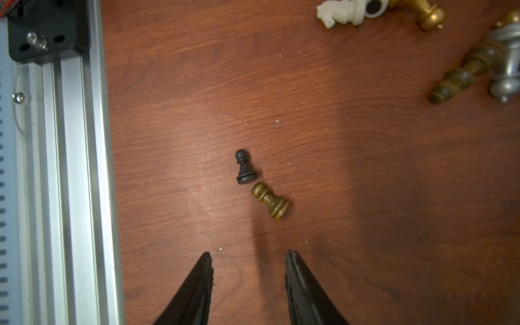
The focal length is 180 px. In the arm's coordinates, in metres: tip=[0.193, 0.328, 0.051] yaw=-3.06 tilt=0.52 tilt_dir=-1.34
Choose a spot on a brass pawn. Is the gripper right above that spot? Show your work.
Brass pawn: pixel (271, 201)
Where the gripper would land: (258, 235)
Offset right in the image ≈ 0.010 m
Offset up in the image ≈ 0.025 m
Image right, in the arm's axes = (cos(yaw), sin(yaw)) = (cos(-3.06), sin(-3.06)) = (-0.997, -0.082)
Image up, in the arm's axes = (-sin(yaw), cos(yaw)) = (0.082, -0.997)
Move = offset right * image right + offset up * image up = 0.010 * (-0.997, -0.082) + 0.025 * (0.082, -0.997) = (-0.008, -0.026) m
New position = tip + move = (0.193, 0.328) + (-0.008, -0.026) = (0.185, 0.302) m
Length of the move = sqrt((-0.008)^2 + (-0.026)^2) = 0.027 m
Lined up (within 0.02 m)? 0.027 >= 0.02, so no
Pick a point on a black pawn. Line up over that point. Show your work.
Black pawn: pixel (244, 167)
Where the gripper would land: (258, 235)
Offset right in the image ≈ -0.010 m
Offset up in the image ≈ 0.048 m
Image right, in the arm's axes = (cos(yaw), sin(yaw)) = (cos(-3.06), sin(-3.06)) = (-0.997, -0.082)
Image up, in the arm's axes = (-sin(yaw), cos(yaw)) = (0.082, -0.997)
Move = offset right * image right + offset up * image up = -0.010 * (-0.997, -0.082) + 0.048 * (0.082, -0.997) = (0.014, -0.047) m
New position = tip + move = (0.193, 0.328) + (0.014, -0.047) = (0.207, 0.281) m
Length of the move = sqrt(0.014^2 + (-0.047)^2) = 0.049 m
Lined up to begin with (within 0.02 m)? 0.049 >= 0.02, so no
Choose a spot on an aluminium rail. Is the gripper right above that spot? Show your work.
Aluminium rail: pixel (70, 168)
Where the gripper would land: (258, 235)
Offset right in the image ≈ -0.168 m
Offset up in the image ≈ 0.046 m
Image right, in the arm's axes = (cos(yaw), sin(yaw)) = (cos(-3.06), sin(-3.06)) = (-0.997, -0.082)
Image up, in the arm's axes = (-sin(yaw), cos(yaw)) = (0.082, -0.997)
Move = offset right * image right + offset up * image up = -0.168 * (-0.997, -0.082) + 0.046 * (0.082, -0.997) = (0.171, -0.032) m
New position = tip + move = (0.193, 0.328) + (0.171, -0.032) = (0.364, 0.296) m
Length of the move = sqrt(0.171^2 + (-0.032)^2) = 0.174 m
Lined up (within 0.02 m)? 0.174 >= 0.02, so no
